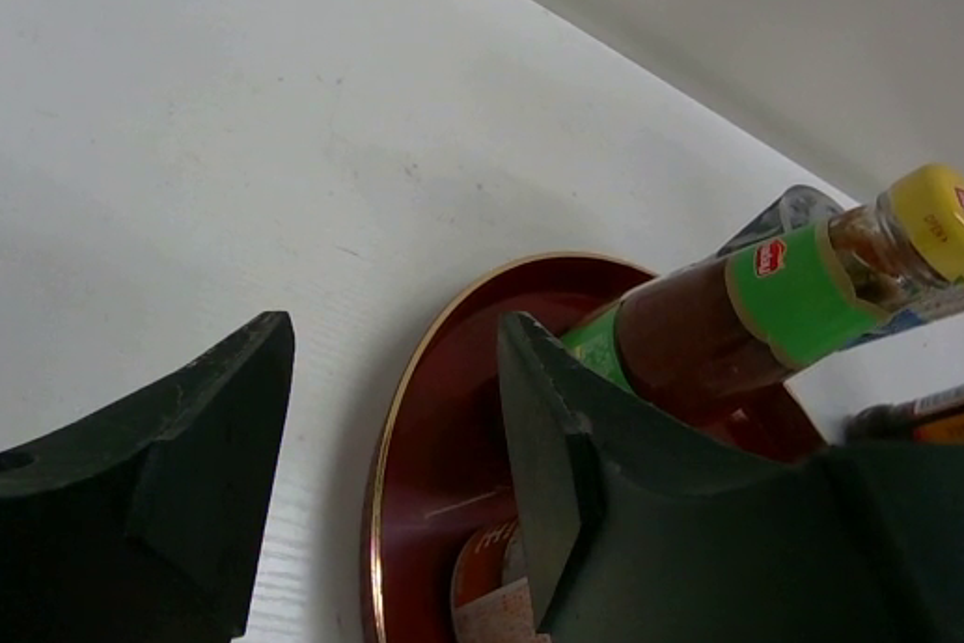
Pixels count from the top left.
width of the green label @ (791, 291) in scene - 3.1 centimeters
